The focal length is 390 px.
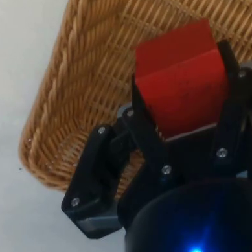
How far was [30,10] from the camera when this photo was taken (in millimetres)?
317

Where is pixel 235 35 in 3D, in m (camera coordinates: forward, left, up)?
(0.286, -0.080, 0.066)

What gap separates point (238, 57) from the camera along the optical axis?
0.295 metres

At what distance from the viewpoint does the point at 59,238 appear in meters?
0.463

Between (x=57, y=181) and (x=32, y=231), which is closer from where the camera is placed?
(x=57, y=181)

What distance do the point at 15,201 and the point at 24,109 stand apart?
0.412 ft

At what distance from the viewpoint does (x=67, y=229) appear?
17.83 inches

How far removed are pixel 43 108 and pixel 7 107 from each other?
0.319 ft

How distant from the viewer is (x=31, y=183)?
42.3 centimetres

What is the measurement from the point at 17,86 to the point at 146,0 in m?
0.145

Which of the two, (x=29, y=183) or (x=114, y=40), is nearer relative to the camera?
(x=114, y=40)

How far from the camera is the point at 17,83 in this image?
35.7cm

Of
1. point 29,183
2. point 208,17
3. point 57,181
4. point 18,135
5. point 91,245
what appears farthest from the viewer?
point 91,245

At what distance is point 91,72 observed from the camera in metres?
0.319

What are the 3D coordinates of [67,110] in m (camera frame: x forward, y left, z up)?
(0.325, 0.048, 0.012)

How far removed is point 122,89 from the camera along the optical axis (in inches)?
12.76

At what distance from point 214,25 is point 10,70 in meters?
0.180
